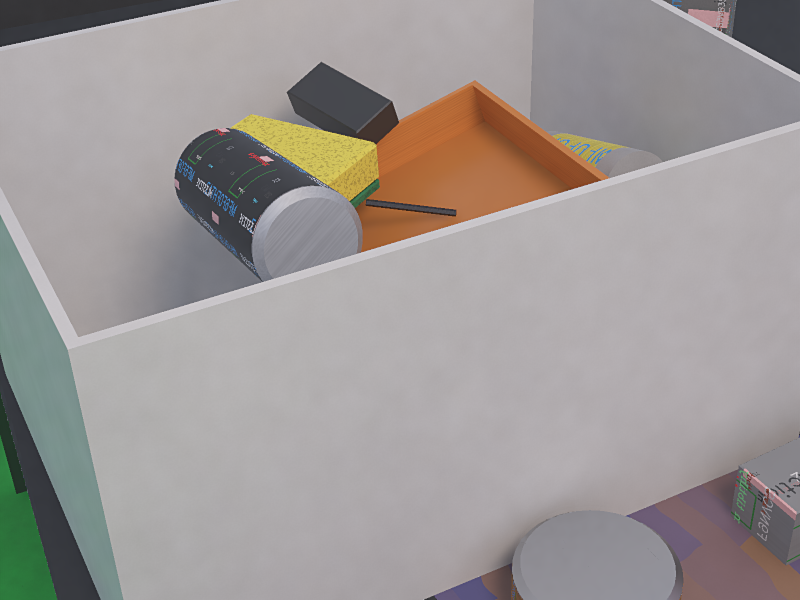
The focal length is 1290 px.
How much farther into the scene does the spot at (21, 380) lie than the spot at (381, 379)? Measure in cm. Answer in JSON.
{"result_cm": 16.0}
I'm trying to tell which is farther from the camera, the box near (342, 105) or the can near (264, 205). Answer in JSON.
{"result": "box"}
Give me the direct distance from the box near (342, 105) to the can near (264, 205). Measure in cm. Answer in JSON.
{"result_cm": 20.7}
